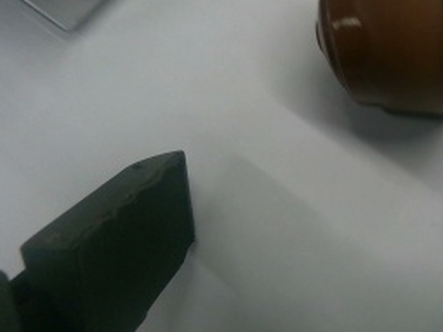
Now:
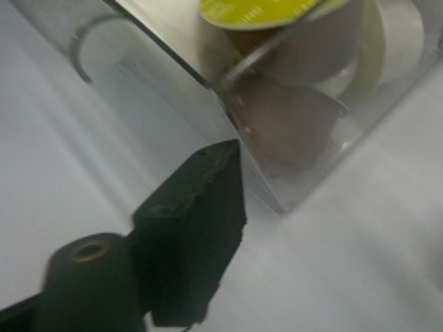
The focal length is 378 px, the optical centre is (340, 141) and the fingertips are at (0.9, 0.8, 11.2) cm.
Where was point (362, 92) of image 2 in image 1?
out of view
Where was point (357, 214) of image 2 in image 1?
[178, 28]
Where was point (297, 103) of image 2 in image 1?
out of view
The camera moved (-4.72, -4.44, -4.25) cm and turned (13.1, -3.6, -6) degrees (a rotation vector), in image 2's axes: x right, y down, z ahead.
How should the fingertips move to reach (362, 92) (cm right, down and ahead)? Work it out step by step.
Match in image 1: out of view, so can't triangulate
Depth by eye ≈ 16.7 cm
Right of the camera = (x − centre x) × depth ÷ focal length = (362 − 340) × 16.7 ÷ 378 = 1.0 cm
Down from the camera = (y − centre y) × depth ÷ focal length = (92 − 141) × 16.7 ÷ 378 = -2.2 cm
From the fingertips = (right, down, depth) − fingertips = (1.0, -2.2, 16.7) − (0.9, 0.8, 11.2) = (0.1, -3.0, 5.5) cm
Would closing now pinch that exact spot? no
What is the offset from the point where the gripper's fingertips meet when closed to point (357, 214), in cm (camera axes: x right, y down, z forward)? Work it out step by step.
Match in image 1: (178, 28)
Lens distortion: small
Corrected for the turn = (178, 28) rotated by (-13.1, 3.6, 6) degrees = (219, 105)
Disparity in x = 219 − 357 = -138 px
Pixels from centre = 219 − 340 = -121 px
Depth = (focal length × move right − pixels from centre × move ahead) ÷ disparity = (378 × (-4.72) − (-121) × (-4.25)) ÷ (-138) = (-1784.16 − 514.25) ÷ (-138) = -2298.41 ÷ (-138) = 16.7 cm
Right of the camera = (x − centre x) × depth ÷ focal length = (357 − 340) × 16.7 ÷ 378 = 0.8 cm
Down from the camera = (y − centre y) × depth ÷ focal length = (214 − 141) × 16.7 ÷ 378 = 3.2 cm
From the fingertips = (right, down, depth) − fingertips = (0.8, 3.2, 16.7) − (0.9, 0.8, 11.2) = (-0.1, 2.4, 5.5) cm
Would closing now pinch that exact spot? no
